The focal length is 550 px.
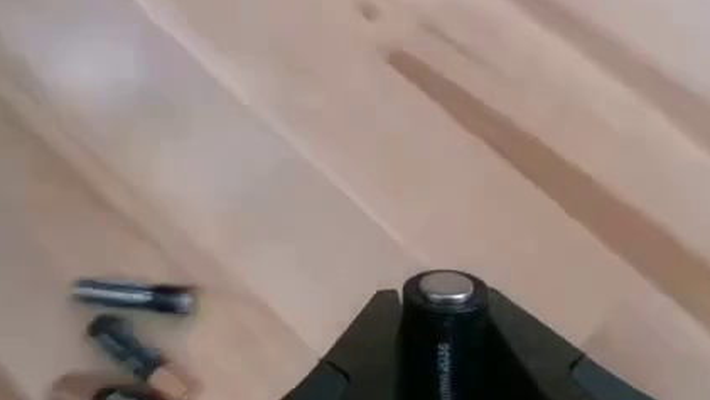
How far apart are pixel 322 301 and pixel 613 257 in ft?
0.322

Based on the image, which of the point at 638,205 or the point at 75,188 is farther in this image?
the point at 75,188

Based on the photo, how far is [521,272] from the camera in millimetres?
179

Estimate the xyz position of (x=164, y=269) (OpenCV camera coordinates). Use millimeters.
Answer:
(-70, 26, 205)

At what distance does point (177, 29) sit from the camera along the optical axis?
0.220 m

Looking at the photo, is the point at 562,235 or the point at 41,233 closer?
the point at 562,235

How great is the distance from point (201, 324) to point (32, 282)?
7.2 cm

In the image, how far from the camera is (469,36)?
19.5 cm

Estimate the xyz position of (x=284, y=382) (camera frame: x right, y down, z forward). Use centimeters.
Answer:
(-2.4, 6.3, 18.9)

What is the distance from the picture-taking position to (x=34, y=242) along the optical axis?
21.8 cm

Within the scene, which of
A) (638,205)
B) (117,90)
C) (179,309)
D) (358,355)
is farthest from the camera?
(117,90)

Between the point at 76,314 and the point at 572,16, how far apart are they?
0.690 ft

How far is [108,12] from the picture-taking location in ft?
0.748

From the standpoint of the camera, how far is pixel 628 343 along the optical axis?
6.63 inches

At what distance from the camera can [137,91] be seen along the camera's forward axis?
8.64 inches

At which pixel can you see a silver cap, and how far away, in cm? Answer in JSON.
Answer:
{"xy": [447, 286], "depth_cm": 9.2}

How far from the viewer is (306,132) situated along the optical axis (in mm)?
202

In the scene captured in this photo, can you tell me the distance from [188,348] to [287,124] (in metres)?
0.089
